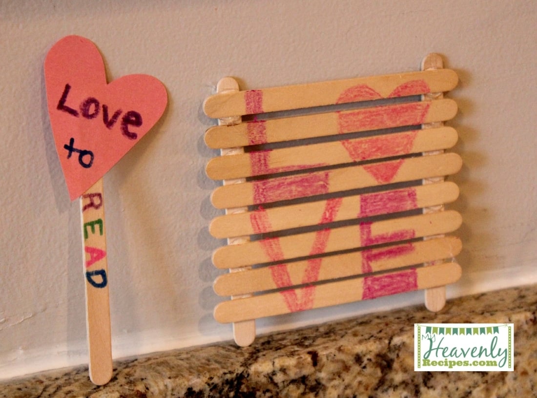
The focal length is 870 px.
**Question:** What does the vertical support stick near 242,326 measure across?
**Answer:** 0.8 cm

**Question:** wondering how long the vertical support stick near 242,326 is
**Answer:** 11.3 cm

